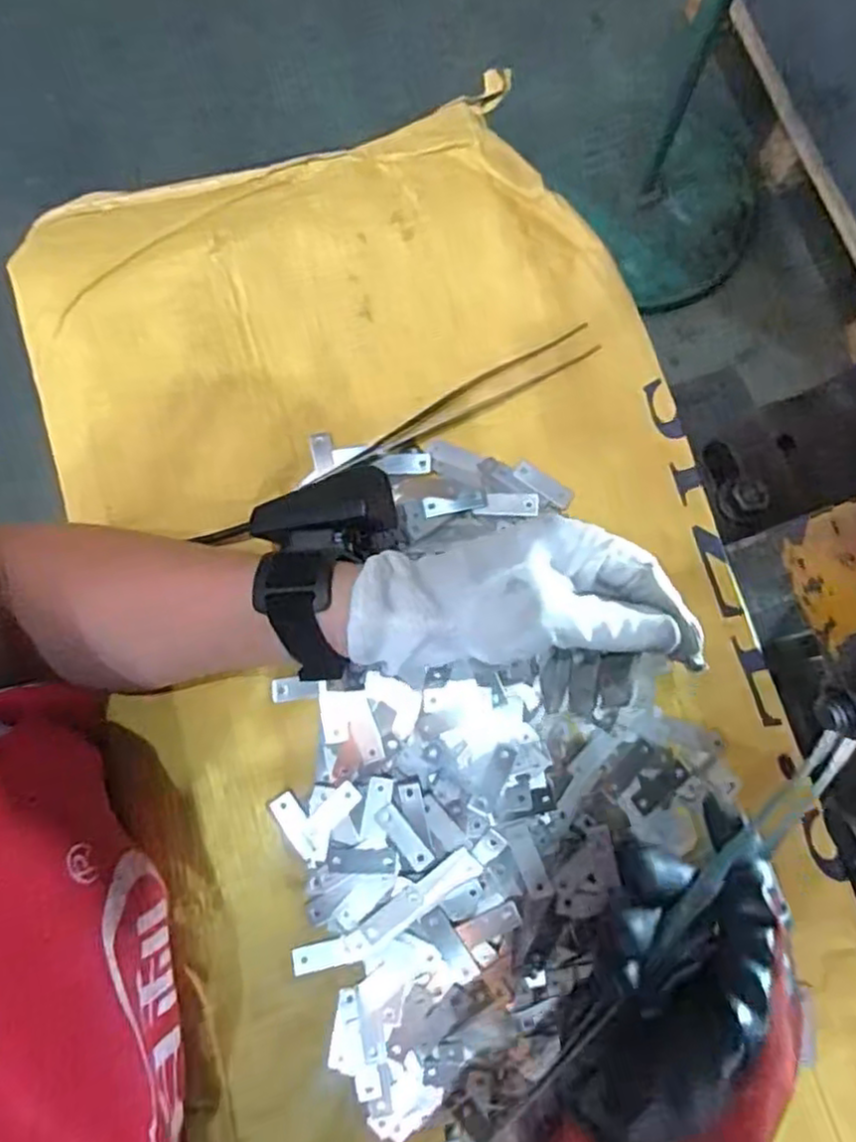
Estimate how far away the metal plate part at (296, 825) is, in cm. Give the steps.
Edges: (277, 796), (316, 866)
True size: about 4.0 cm
Size in the image = sqrt((316 - 277)^2 + (866 - 796)^2) = 80 px
Focal length: about 700 px
Depth = focal length * true size / size in the image = 700 * 4.0 / 80 = 35.0 cm
